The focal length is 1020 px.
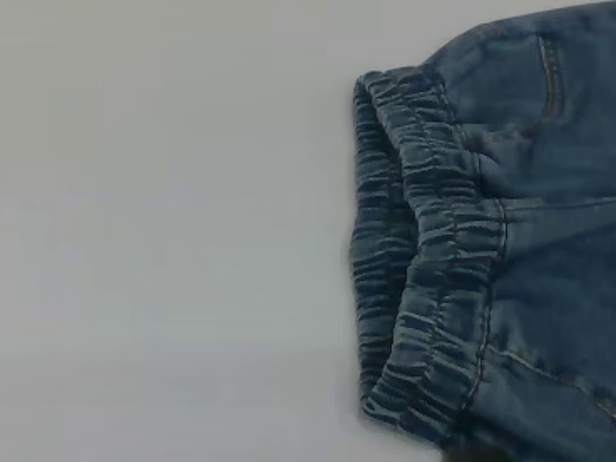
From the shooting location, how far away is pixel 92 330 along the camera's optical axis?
51.2 centimetres

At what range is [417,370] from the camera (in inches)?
18.17

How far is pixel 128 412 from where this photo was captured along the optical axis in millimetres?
483

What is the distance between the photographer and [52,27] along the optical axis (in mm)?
660

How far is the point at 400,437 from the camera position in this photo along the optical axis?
0.475 metres

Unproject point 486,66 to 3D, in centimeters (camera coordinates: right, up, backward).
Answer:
(10.6, 9.8, -62.3)

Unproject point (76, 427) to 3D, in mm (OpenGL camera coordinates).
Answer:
(-109, -93, -477)

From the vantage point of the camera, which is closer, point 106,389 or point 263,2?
point 106,389

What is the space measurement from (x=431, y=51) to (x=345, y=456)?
0.290m

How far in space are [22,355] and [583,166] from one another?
311 millimetres

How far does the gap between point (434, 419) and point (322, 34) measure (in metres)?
0.294

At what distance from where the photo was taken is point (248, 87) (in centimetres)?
62.9

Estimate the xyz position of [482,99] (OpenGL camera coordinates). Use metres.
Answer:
(0.101, 0.076, -0.604)

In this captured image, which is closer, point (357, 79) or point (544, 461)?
point (544, 461)

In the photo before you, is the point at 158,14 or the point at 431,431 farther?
the point at 158,14

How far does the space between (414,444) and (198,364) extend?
11.2cm

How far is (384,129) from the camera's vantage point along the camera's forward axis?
593 mm

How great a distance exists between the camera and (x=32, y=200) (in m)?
0.567

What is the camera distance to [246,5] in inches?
26.71

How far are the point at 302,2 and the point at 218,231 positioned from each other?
20.2 cm

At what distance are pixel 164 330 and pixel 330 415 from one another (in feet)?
0.314
